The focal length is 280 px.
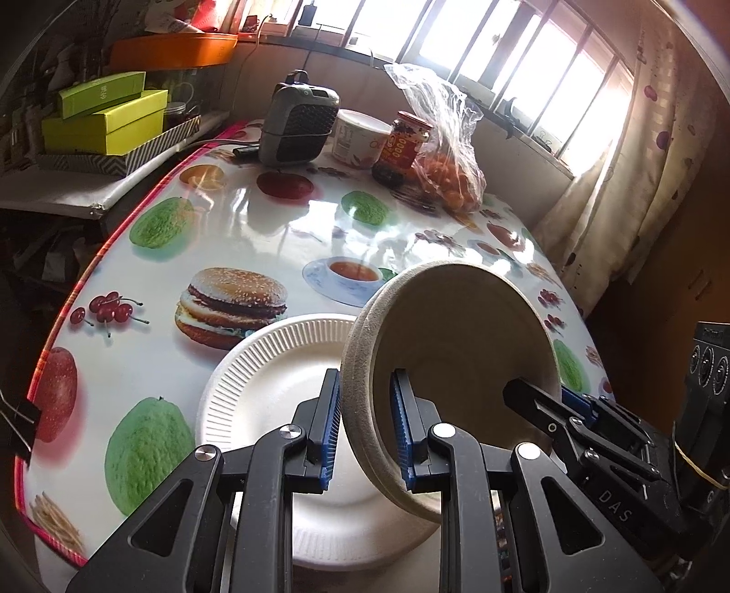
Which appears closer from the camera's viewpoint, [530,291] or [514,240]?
[530,291]

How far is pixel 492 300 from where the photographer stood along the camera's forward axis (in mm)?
155

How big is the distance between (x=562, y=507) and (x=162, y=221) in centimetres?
36.2

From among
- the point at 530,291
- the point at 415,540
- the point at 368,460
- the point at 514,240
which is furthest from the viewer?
the point at 514,240

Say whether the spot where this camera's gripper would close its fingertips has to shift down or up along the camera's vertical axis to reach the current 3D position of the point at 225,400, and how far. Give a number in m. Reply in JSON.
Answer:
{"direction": "down", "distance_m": 0.025}

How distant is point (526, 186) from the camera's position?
70.2cm

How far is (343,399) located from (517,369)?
0.119m

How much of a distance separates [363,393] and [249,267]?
0.642 feet

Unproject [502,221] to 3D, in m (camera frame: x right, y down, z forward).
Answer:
(0.327, -0.201, 0.584)

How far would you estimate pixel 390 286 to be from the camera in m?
0.117

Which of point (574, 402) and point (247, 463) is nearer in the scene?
point (247, 463)

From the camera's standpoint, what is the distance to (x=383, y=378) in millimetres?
143

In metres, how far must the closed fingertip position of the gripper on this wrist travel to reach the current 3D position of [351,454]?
0.079

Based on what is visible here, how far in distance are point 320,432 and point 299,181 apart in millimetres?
376

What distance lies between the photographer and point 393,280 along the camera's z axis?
0.395ft

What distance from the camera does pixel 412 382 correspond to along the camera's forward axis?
0.158 meters

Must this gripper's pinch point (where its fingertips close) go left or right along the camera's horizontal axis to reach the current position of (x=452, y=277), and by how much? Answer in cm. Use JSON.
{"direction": "right", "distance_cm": 4.9}

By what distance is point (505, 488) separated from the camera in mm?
62

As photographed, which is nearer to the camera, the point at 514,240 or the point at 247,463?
the point at 247,463

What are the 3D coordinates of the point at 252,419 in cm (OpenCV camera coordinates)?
(-7.2, 7.4, 16.3)

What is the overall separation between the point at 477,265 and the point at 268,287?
0.573 feet

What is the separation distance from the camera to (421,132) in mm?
391

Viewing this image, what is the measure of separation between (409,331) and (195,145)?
18.85 inches

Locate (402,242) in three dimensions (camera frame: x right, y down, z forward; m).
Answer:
(0.051, -0.083, 0.358)

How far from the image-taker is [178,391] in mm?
156

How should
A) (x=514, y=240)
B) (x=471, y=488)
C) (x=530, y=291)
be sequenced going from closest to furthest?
(x=471, y=488)
(x=530, y=291)
(x=514, y=240)

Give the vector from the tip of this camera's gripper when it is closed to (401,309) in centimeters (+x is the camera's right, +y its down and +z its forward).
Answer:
(2.0, -3.3, 1.2)
